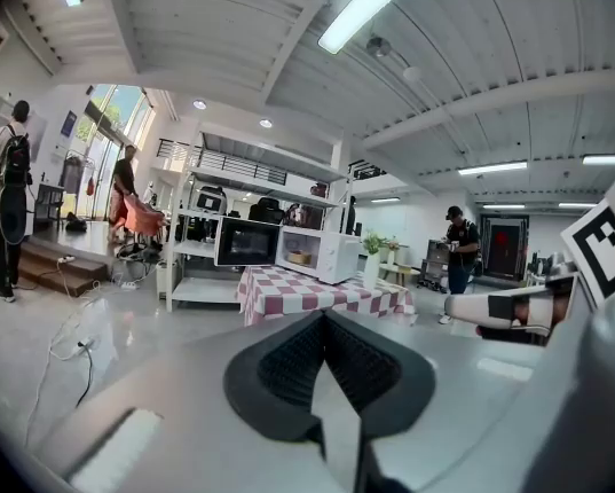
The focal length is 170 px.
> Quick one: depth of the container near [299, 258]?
0.988 m
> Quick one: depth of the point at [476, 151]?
1.983 m
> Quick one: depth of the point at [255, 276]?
0.810 m
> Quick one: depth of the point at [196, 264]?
2.185 m
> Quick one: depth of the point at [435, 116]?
1.529 m
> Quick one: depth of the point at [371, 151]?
2.995 m
